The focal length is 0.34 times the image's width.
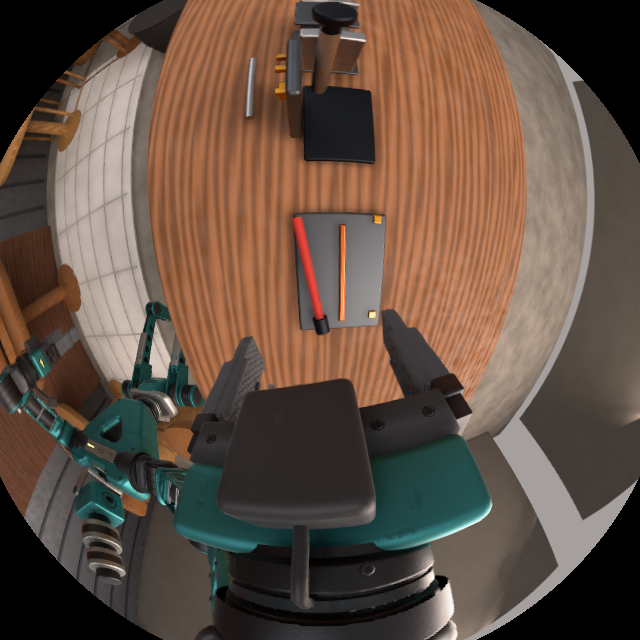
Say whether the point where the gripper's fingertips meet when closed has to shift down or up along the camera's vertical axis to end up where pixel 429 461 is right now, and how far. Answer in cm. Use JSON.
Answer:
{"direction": "down", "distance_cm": 2.5}

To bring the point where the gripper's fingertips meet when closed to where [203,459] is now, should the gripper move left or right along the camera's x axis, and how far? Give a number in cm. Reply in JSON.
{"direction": "left", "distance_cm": 4.1}

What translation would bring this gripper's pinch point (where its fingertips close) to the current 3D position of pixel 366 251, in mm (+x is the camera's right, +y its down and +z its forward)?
(82, -134, 199)

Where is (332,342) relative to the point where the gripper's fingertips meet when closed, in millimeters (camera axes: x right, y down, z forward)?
(27, 33, 290)

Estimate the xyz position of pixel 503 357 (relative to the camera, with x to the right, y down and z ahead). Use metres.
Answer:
(2.031, 0.415, 1.742)

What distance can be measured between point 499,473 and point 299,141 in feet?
13.754

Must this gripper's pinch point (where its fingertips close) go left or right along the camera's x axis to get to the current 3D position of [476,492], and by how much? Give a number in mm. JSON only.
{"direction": "right", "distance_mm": 40}

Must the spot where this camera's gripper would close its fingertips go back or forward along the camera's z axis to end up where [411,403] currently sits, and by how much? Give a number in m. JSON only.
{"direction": "back", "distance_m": 0.093}

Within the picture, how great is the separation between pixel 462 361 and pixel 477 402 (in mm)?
2371

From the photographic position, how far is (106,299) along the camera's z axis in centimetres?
104.6

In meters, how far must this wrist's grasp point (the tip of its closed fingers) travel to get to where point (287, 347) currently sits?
0.296

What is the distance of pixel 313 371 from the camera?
1.571ft

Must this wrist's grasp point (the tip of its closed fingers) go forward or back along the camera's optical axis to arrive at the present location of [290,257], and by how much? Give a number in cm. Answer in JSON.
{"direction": "forward", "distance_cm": 20.3}

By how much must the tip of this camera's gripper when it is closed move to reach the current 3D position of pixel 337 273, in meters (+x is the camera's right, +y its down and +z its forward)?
(0.031, -0.096, 0.213)

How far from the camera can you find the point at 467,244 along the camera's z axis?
37.0cm

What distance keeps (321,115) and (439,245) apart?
328 mm

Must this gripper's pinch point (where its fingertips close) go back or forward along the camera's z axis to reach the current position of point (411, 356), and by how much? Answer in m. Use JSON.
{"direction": "back", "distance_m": 0.058}

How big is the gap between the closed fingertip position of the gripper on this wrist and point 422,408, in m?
0.103

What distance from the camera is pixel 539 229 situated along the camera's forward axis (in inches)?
43.45

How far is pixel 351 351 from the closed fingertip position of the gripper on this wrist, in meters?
0.318
